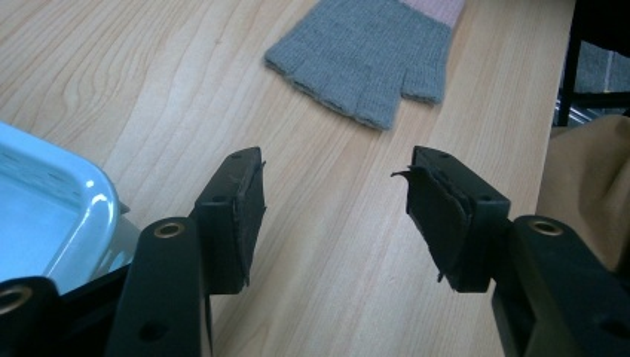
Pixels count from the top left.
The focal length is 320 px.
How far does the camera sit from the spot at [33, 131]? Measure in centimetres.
16.9 centimetres.
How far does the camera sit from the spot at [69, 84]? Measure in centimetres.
18.1 centimetres.
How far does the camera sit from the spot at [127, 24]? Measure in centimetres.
20.1 centimetres.
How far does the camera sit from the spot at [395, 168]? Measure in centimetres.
20.0 centimetres.
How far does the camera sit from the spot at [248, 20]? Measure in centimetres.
21.9 centimetres.
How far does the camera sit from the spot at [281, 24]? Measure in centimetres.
22.3 centimetres.
